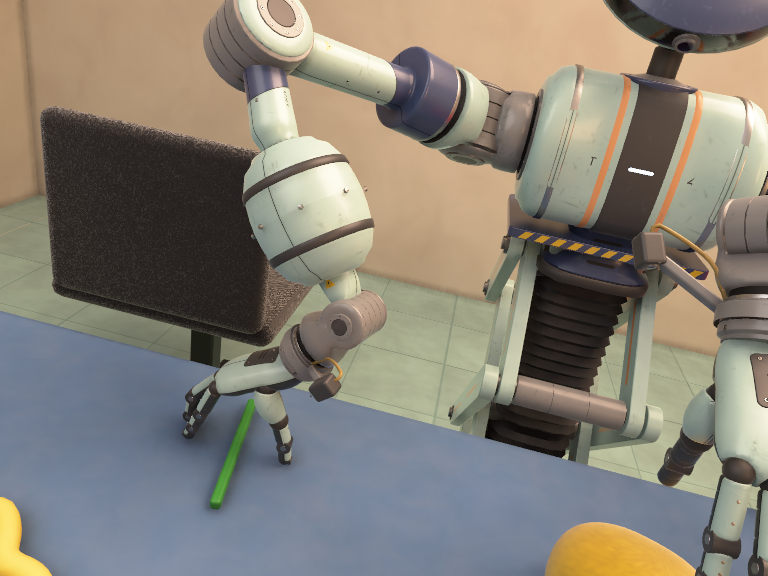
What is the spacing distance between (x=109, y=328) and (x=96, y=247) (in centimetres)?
91.2

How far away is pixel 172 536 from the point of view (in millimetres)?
579

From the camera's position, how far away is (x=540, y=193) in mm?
798

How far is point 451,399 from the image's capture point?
2079 millimetres

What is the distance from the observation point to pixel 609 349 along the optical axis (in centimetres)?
263.5

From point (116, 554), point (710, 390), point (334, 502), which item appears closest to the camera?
point (710, 390)

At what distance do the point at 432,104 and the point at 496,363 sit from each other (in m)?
0.536

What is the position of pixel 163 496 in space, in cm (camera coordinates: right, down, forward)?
(-23.4, 22.1, 62.0)

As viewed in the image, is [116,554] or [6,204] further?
[6,204]

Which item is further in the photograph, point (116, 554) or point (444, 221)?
point (444, 221)

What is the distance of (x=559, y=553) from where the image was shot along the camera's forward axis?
1.762 feet

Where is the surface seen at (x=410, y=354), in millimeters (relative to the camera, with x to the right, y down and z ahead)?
(104, 262, 2303)

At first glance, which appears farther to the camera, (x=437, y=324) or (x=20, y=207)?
(x=20, y=207)

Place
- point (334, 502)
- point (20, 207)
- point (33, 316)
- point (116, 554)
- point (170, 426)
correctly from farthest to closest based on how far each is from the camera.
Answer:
1. point (20, 207)
2. point (33, 316)
3. point (170, 426)
4. point (334, 502)
5. point (116, 554)

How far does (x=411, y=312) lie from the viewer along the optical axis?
8.613 ft

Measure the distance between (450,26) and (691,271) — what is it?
1901 millimetres

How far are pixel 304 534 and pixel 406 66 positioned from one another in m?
0.574

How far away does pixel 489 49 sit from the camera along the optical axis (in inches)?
94.77

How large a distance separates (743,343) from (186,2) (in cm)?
275.1

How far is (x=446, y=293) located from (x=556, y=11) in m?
1.305

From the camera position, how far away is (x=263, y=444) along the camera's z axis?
2.348 feet

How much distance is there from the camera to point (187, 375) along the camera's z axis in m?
0.811

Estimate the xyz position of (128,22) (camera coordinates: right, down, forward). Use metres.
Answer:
(-1.153, -1.198, 2.642)
